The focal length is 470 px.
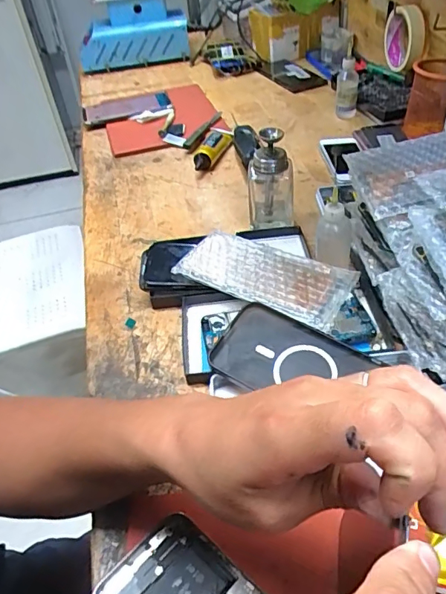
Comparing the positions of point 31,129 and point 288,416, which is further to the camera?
point 31,129

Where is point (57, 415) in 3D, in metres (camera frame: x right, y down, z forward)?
(-0.118, 0.085, 0.343)

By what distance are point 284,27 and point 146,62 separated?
0.293 m

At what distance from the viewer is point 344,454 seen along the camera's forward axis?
0.172 meters

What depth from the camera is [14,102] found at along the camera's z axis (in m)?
1.772

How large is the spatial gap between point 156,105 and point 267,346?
0.578 meters

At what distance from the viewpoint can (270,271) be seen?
48.6cm

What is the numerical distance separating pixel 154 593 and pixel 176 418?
128 millimetres

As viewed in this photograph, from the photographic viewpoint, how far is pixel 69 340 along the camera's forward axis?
882 mm

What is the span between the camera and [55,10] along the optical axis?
1.789 m

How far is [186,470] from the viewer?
23.4cm

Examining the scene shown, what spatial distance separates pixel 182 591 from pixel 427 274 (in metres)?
0.278

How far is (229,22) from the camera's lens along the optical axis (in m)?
1.038

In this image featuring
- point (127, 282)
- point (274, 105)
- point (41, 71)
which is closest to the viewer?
point (127, 282)

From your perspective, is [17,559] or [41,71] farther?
[41,71]

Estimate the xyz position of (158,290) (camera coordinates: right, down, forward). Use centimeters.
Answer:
(-6.6, -0.7, 49.3)

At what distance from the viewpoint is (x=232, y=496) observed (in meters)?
0.210

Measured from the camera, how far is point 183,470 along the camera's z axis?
235mm

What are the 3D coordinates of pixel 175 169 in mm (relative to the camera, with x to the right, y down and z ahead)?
(-69, -187, 708)

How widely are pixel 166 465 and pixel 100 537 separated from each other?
0.442 feet

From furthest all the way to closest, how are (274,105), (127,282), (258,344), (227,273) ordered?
1. (274,105)
2. (127,282)
3. (227,273)
4. (258,344)

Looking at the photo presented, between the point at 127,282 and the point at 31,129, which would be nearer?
the point at 127,282

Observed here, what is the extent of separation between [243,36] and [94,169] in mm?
533
